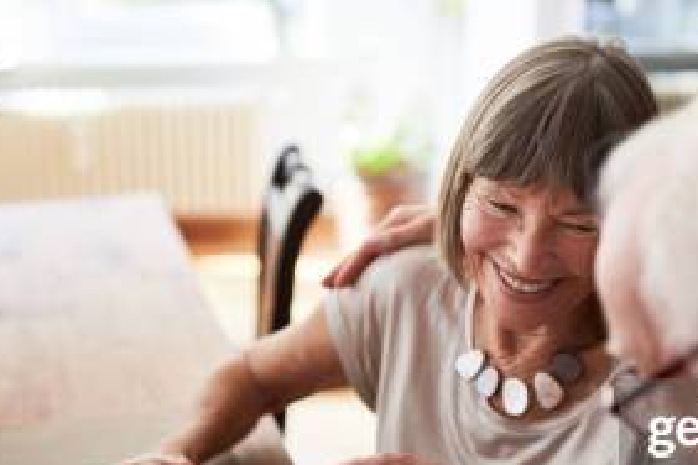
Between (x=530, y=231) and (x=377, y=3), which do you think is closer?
(x=530, y=231)

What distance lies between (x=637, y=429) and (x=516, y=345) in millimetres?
320

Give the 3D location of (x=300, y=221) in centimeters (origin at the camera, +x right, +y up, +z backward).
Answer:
(-8, 2, -232)

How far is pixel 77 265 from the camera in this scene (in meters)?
2.47

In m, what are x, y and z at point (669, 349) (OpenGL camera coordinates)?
(0.18, -0.06, -0.77)

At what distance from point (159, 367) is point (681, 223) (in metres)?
1.27

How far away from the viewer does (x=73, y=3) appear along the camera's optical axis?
5539 millimetres

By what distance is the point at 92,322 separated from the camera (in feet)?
7.02

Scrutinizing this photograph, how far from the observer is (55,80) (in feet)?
17.9

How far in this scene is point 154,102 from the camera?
5568 millimetres

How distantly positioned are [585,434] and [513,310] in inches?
5.7

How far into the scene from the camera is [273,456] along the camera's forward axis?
159 centimetres

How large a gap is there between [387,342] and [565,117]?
382 millimetres

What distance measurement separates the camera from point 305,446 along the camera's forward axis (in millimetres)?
3740

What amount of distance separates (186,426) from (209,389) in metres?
0.06

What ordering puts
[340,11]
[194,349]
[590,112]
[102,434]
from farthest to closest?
[340,11] > [194,349] > [102,434] > [590,112]

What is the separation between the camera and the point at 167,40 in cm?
570

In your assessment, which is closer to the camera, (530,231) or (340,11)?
(530,231)

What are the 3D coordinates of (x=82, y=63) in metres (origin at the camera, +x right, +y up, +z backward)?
(-1.00, 0.64, -5.52)

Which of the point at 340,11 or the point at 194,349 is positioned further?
the point at 340,11

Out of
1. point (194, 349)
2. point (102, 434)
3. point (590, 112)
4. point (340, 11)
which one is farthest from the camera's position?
point (340, 11)

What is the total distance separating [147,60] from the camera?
18.5 feet

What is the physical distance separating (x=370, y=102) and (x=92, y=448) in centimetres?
407
